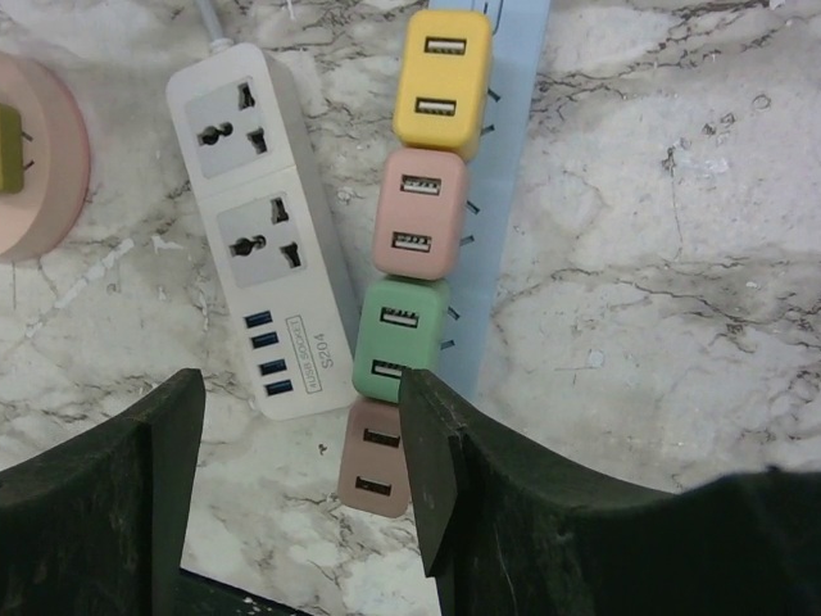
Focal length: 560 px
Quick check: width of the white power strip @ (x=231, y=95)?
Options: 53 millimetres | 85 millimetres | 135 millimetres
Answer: 53 millimetres
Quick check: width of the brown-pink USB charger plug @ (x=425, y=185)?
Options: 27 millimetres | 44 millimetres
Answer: 27 millimetres
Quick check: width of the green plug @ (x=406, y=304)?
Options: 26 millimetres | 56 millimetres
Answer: 26 millimetres
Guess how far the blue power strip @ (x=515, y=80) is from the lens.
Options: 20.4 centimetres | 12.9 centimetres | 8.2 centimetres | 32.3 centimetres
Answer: 20.4 centimetres
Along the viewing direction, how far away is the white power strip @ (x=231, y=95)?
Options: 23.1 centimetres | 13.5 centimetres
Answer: 23.1 centimetres
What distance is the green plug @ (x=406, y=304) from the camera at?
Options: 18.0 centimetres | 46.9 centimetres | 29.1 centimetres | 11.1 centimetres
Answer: 18.0 centimetres
